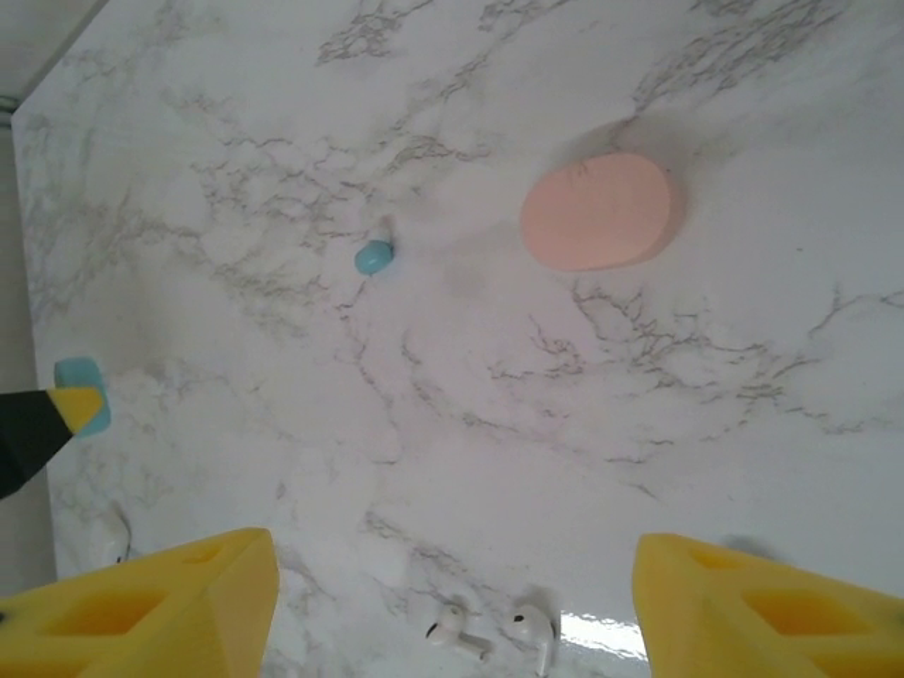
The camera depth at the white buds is 0.243 m.
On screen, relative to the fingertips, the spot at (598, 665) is lower.
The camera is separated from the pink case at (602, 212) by 0.201 m.
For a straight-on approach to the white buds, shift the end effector 0.033 m to the right and 0.150 m down.
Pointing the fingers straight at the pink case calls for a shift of 0.053 m to the right and 0.026 m up.
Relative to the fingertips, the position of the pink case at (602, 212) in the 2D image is higher.
